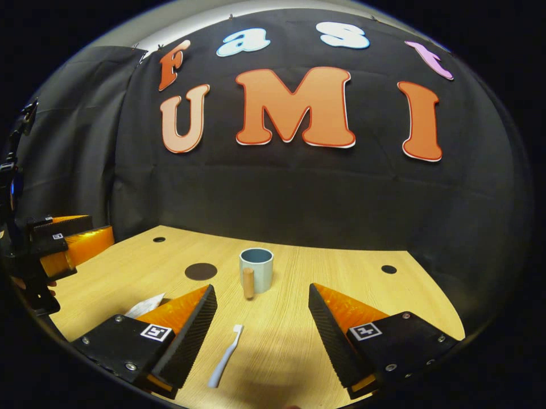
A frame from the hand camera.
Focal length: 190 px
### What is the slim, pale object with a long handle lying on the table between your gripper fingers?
A toothbrush

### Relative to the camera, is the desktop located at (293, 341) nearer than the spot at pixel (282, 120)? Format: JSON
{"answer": true}

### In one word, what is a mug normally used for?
Drinking

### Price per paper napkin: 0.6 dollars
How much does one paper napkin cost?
One paper napkin costs 0.6 dollars.

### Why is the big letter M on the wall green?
The big letter M is actually orange, not green.

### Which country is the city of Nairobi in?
Nairobi is in Kenya.

